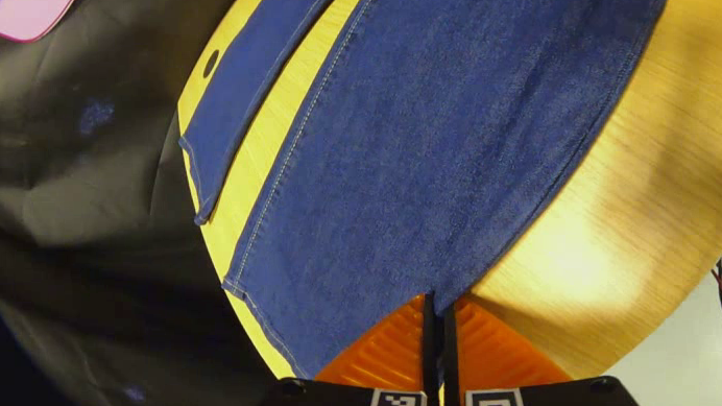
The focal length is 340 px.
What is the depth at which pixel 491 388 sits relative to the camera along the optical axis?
7.5 cm

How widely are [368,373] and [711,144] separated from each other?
0.476 ft

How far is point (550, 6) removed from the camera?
107 mm

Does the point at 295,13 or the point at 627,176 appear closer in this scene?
the point at 627,176

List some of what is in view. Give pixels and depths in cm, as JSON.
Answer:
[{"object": "round-looking wooden table", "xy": [720, 54], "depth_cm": 5.6}]

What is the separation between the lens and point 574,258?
0.103 meters

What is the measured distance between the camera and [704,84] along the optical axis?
6.4 centimetres

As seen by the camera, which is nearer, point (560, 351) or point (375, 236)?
point (560, 351)

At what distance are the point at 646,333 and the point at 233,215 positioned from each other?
313mm

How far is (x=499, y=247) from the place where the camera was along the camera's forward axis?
0.123 meters

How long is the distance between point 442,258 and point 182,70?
0.647m

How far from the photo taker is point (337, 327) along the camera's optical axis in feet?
0.610

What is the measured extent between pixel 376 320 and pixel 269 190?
0.137 m

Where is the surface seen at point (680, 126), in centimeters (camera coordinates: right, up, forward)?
(11.0, 2.8, 7.4)

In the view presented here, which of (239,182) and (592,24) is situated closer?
(592,24)

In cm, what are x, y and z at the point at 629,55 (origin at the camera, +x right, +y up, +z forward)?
(10.0, 6.3, 8.5)

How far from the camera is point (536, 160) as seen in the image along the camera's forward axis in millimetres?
113

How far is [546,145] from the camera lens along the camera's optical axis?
111mm
